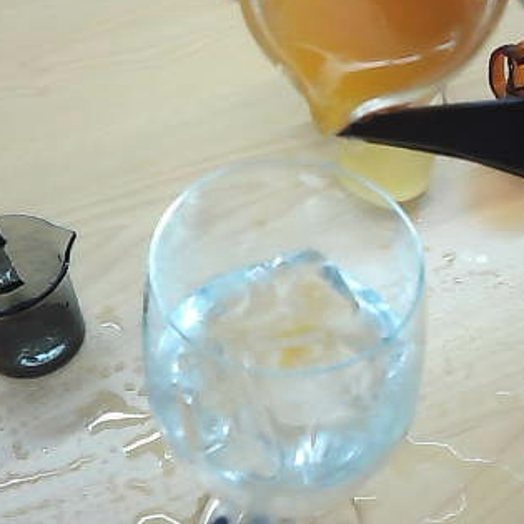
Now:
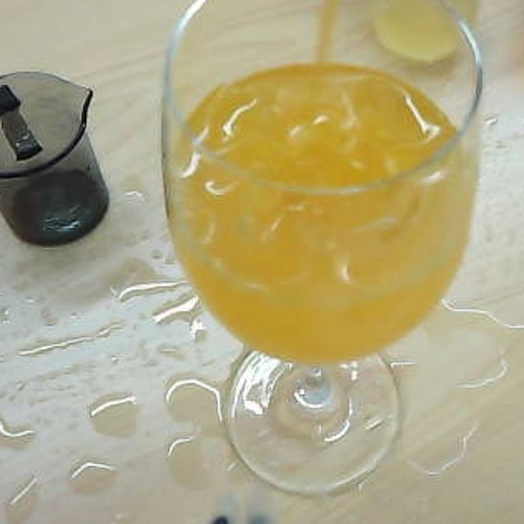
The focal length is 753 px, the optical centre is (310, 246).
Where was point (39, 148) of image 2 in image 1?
[20, 283]
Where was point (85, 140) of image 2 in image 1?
[67, 279]
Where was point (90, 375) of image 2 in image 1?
[59, 510]
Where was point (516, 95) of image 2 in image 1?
[472, 235]
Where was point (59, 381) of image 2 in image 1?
[27, 517]
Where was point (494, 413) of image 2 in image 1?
out of view
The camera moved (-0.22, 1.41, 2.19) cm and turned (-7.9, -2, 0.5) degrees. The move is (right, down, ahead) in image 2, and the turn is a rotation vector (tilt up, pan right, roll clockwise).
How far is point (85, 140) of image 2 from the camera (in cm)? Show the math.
Same point in image 1: (67, 279)
Lens distortion: small
Without the rotation = (67, 279) rotated by (7.9, 2, -0.5) degrees = (95, 177)
Parallax in y = 177 - 140 = 37 px
Pixels from centre = 177 - 246 = -69 px
Depth = (focal length * move down - pixels from centre * move ahead) / parallax = (753 * 1.41 - (-69) * 2.19) / 37 = (1061.73 - (-151.11)) / 37 = 1212.84 / 37 = 32.8 cm
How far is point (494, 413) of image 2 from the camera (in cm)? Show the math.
Same point in image 1: out of view, so can't triangulate
Estimated depth ~ 32.1 cm
